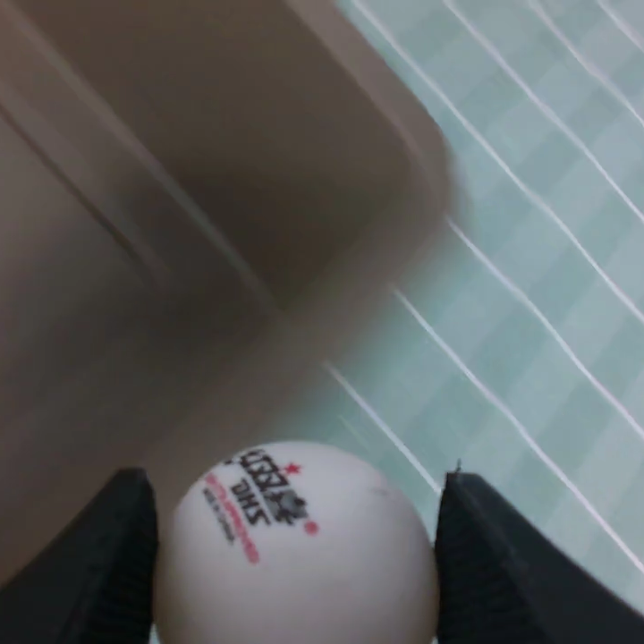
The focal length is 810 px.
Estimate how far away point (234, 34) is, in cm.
24.2
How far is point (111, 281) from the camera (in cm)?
29.2
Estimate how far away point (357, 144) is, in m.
0.239
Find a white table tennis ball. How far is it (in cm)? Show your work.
Pixel: (298, 560)
Opposite edges: (162, 542), (429, 542)
Apparent size = 429 − 162 = 267 px
Real size ≈ 3.6 cm
Distance = focal length × real size / apparent size = 810 × 3.6 / 267 = 10.9 cm
